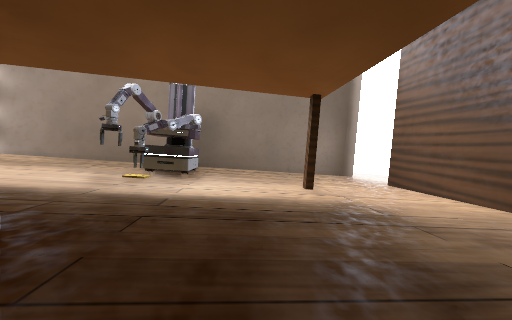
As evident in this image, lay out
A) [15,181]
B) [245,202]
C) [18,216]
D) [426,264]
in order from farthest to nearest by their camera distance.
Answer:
[15,181] → [245,202] → [18,216] → [426,264]

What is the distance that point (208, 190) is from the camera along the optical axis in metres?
1.09

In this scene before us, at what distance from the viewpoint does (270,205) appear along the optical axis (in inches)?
34.10

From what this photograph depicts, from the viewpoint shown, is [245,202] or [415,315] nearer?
[415,315]

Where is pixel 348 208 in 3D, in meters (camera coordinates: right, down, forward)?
(0.458, 0.240, 0.918)

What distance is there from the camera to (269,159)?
102.78 inches

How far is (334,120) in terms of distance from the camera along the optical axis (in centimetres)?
268.5

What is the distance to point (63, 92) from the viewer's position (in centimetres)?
230.6

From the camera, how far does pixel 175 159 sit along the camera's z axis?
1.64m

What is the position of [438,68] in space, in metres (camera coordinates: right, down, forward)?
(1.535, -0.770, 1.560)

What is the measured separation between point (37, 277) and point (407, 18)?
43.47 inches

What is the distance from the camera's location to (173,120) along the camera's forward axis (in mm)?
1543

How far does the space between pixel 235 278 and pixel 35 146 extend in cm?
335.0

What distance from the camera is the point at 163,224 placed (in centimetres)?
56.6

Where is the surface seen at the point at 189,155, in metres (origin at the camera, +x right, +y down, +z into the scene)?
(-0.601, -0.041, 1.675)

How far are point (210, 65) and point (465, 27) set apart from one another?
1916 millimetres

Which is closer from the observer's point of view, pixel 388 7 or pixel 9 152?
pixel 388 7

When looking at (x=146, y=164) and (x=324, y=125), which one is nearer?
(x=146, y=164)

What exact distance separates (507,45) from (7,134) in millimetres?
4753

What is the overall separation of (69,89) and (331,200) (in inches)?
126.94

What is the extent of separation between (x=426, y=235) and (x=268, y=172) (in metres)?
1.85

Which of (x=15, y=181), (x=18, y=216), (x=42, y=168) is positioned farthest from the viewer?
(x=42, y=168)

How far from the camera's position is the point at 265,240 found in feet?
1.68
